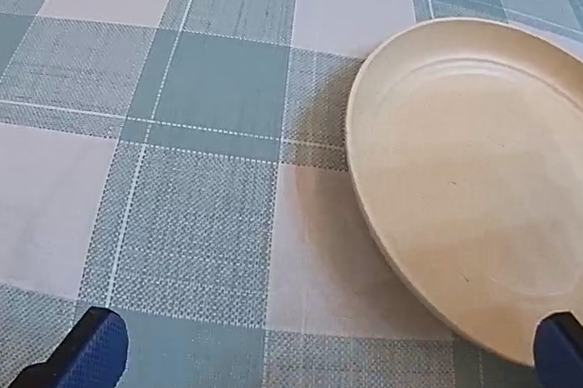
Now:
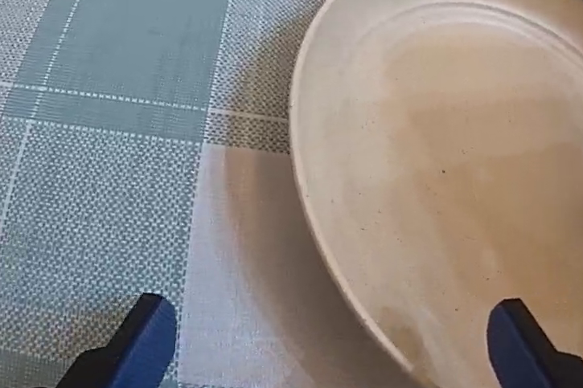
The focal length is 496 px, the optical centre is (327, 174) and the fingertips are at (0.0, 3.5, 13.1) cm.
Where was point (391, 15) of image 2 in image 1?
[412, 70]
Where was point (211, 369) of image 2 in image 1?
[291, 321]
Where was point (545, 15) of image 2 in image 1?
[537, 66]
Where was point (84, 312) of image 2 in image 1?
[194, 280]
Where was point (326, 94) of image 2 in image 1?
[368, 127]
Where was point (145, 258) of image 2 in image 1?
[240, 242]
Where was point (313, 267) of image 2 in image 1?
[369, 251]
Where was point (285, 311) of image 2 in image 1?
[347, 280]
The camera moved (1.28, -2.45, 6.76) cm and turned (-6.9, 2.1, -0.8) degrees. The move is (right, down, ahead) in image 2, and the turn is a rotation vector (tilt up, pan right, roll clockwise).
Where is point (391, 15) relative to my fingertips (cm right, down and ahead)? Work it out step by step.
In image 1: (412, 70)
Lens distortion: small
Without the rotation = (412, 70) rotated by (6.9, -2.1, 0.8) degrees = (398, 8)
Shift in x = 398 − 391 = 7 px, too small to triangulate
Estimated depth ≈ 21.8 cm
Right of the camera ≈ 2.9 cm
Down from the camera ≈ -7.3 cm
Offset = (right, down, depth) − fingertips = (2.9, -7.3, 21.8) − (0.0, 3.5, 13.1) = (2.9, -10.8, 8.7) cm
Would closing now pinch that exact spot? no
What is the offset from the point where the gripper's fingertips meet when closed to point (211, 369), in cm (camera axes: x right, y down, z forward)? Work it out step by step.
In image 1: (291, 321)
Lens distortion: too large to triangulate
Estimated depth ≈ 14.7 cm
Right of the camera ≈ -3.7 cm
Down from the camera ≈ 6.3 cm
Offset = (right, down, depth) − fingertips = (-3.7, 6.3, 14.7) − (0.0, 3.5, 13.1) = (-3.7, 2.8, 1.6) cm
Would closing now pinch that exact spot? no
